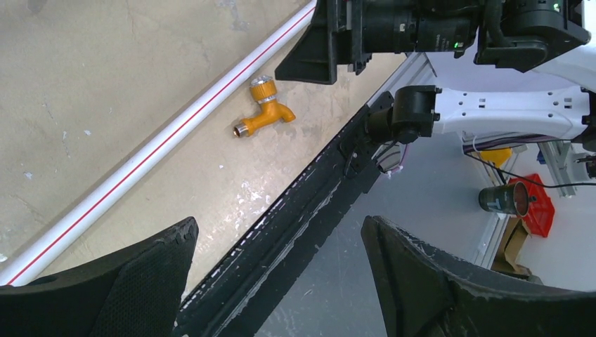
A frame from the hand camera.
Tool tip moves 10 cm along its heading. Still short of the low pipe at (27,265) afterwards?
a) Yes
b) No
b) No

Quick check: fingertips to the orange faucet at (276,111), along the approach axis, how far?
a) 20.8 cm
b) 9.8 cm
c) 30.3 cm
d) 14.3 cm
c) 30.3 cm

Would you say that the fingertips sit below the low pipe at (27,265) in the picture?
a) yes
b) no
b) no

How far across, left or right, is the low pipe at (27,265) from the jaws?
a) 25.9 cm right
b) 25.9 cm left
b) 25.9 cm left

